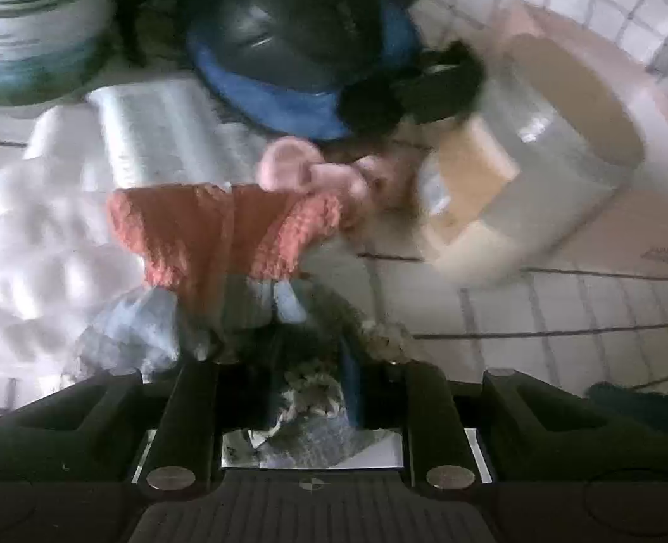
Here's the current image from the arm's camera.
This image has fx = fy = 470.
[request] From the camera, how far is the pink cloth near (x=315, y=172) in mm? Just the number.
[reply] 181
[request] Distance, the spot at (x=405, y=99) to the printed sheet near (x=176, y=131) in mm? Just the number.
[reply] 97
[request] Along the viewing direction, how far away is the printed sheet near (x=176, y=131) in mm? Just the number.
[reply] 188
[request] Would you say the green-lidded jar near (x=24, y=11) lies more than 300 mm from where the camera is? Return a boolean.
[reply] false
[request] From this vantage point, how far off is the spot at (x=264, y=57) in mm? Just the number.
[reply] 185
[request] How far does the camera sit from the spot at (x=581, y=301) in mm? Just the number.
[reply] 265
